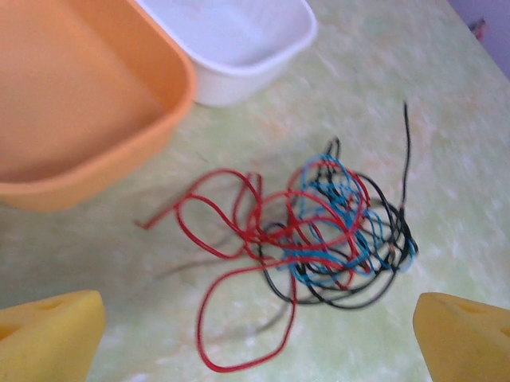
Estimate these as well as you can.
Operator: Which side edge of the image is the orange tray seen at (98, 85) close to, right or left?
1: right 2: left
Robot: 2
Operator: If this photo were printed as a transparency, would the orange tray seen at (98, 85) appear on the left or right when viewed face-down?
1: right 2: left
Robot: 1
